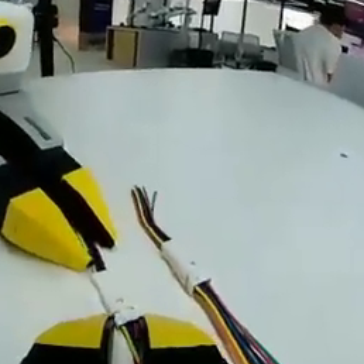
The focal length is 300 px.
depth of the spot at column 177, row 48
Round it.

507 centimeters

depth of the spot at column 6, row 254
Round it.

14 centimeters

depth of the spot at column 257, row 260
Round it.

17 centimeters

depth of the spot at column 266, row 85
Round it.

74 centimeters

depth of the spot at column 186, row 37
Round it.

509 centimeters

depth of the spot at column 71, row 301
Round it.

13 centimeters

